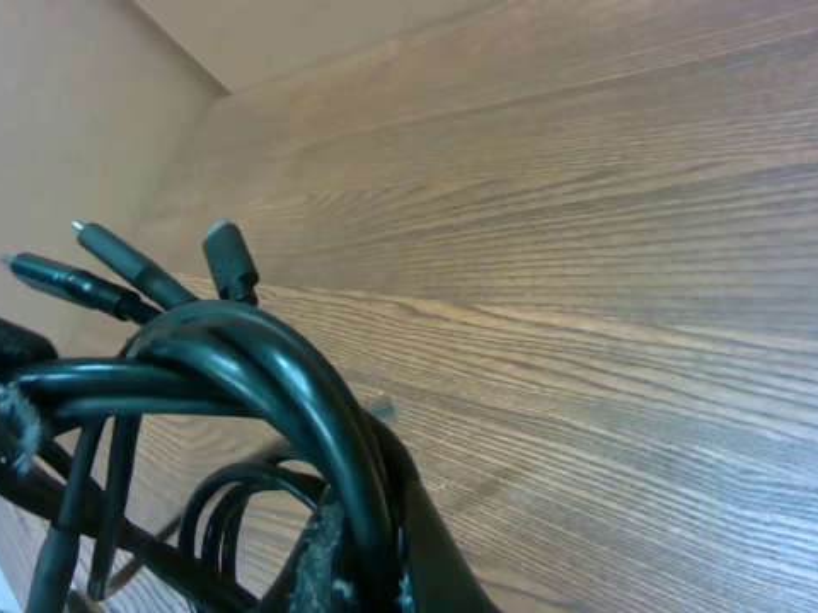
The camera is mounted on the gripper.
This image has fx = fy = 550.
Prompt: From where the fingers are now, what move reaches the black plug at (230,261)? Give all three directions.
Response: 0.042 m left, 0.023 m up, 0.060 m forward.

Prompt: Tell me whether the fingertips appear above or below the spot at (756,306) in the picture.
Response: Below.

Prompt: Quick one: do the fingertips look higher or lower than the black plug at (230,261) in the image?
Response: Lower.

